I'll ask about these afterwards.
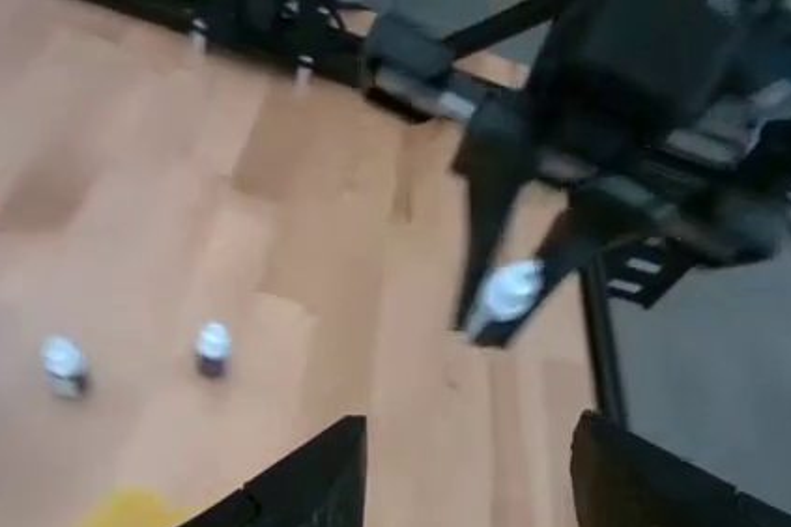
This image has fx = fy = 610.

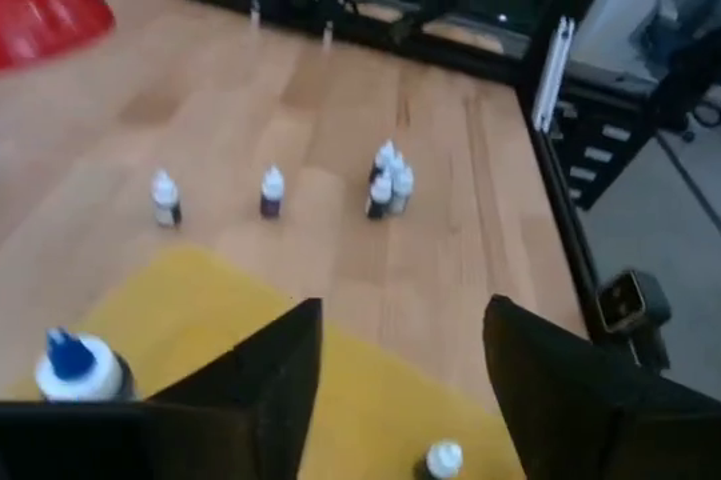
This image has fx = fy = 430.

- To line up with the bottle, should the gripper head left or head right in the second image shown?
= left
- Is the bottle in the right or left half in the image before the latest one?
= left
